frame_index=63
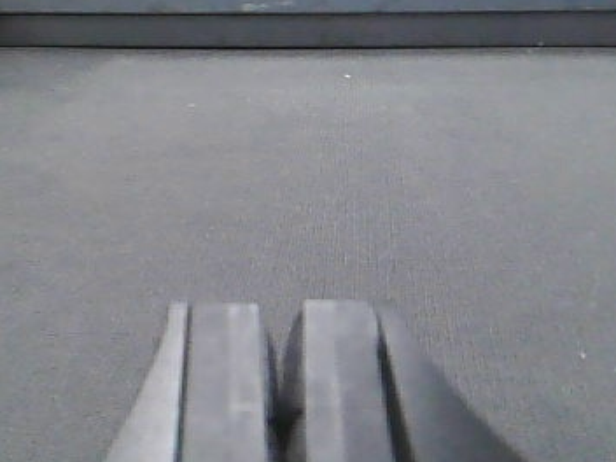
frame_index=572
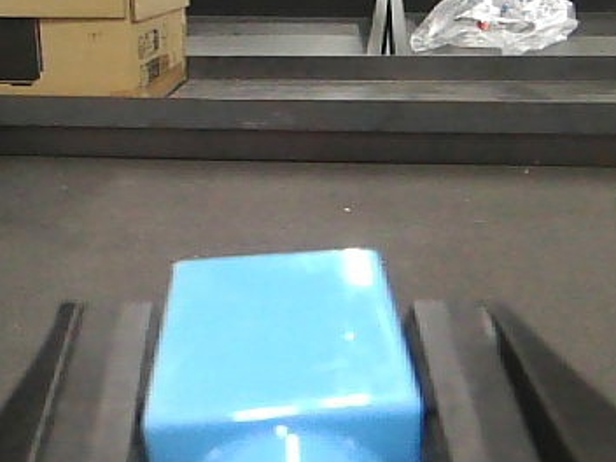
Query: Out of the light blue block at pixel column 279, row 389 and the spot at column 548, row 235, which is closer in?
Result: The light blue block at pixel column 279, row 389.
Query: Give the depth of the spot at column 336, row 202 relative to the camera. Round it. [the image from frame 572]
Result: Approximately 34 in.
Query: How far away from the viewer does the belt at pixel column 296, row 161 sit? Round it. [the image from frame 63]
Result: Approximately 25 in.
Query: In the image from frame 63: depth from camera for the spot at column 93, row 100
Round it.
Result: Approximately 31 in.
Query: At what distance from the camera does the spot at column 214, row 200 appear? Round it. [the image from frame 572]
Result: Approximately 35 in.
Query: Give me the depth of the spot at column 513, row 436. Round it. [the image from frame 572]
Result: Approximately 4 in.
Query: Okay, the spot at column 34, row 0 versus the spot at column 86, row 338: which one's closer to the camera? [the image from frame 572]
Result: The spot at column 86, row 338.
